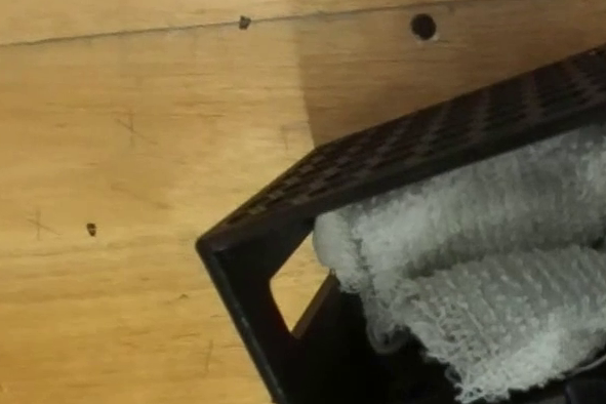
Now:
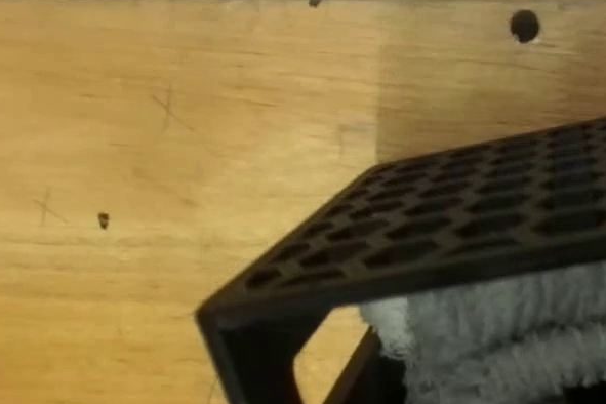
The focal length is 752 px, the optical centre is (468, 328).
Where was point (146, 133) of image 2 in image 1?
[116, 152]
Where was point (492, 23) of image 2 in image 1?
[396, 27]
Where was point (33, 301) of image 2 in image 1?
[41, 304]
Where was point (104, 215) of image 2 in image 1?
[91, 225]
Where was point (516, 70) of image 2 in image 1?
[421, 64]
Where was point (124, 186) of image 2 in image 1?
[104, 198]
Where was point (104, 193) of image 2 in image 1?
[88, 206]
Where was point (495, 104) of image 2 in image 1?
[408, 94]
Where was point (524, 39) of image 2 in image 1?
[424, 38]
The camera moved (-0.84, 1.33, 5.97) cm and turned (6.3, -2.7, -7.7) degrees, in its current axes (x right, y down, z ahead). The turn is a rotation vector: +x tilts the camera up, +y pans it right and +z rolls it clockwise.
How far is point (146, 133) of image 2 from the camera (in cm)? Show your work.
Match in image 1: (116, 152)
Lens distortion: small
Without the rotation = (116, 152) rotated by (-6.3, 2.7, 7.7) degrees = (185, 199)
Shift in y = 199 − 133 = 66 px
Pixels from centre = 199 − 328 = -129 px
Depth = (focal length × move down − pixels from centre × move ahead) ÷ shift = (752 × 1.33 − (-129) × 5.97) ÷ 66 = (1000.16 − (-770.13)) ÷ 66 = 1770.29 ÷ 66 = 26.8 cm
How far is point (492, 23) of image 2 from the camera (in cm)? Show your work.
Match in image 1: (396, 27)
Lens distortion: small
Without the rotation = (396, 27) rotated by (-6.3, 2.7, 7.7) degrees = (467, 115)
Shift in y = 115 − 23 = 92 px
Pixels from centre = 115 − 328 = -213 px
Depth = (focal length × move down − pixels from centre × move ahead) ÷ shift = (752 × 1.33 − (-213) × 5.97) ÷ 92 = (1000.16 − (-1271.61)) ÷ 92 = 2271.77 ÷ 92 = 24.7 cm
